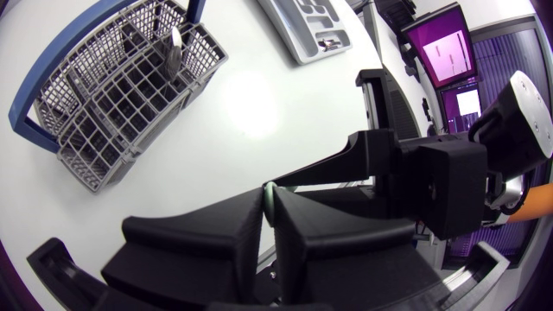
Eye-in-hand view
<question>distance from camera to pixel (259, 47)?</question>
<answer>Pixel (259, 47) sits 39.1 centimetres from the camera.</answer>
<question>What's farther from the viewpoint: pixel (317, 27) or pixel (346, 22)?</question>
<answer>As for pixel (317, 27) and pixel (346, 22), the farther away is pixel (346, 22).</answer>
<question>Where along the depth axis is pixel (212, 68), counting from the camera?</question>
<answer>Relative to the camera, pixel (212, 68) sits at a depth of 20.5 centimetres.</answer>
<question>Depth of pixel (279, 174) minus depth of pixel (326, 168)?</question>
<answer>From the camera, pixel (279, 174) is more distant than pixel (326, 168) by 25.4 centimetres.</answer>
<question>Please verify whether the lens is less than 44 centimetres from pixel (226, 71).</question>
<answer>Yes.</answer>
<question>Taking depth into account, what's the distance between pixel (279, 174) and pixel (226, 71)?</question>
<answer>The segment joining pixel (279, 174) and pixel (226, 71) has a length of 22.1 centimetres.</answer>
<question>In the actual world, pixel (346, 22) is how far from pixel (212, 68)?</question>
<answer>Pixel (346, 22) and pixel (212, 68) sit about 68.5 centimetres from each other.</answer>
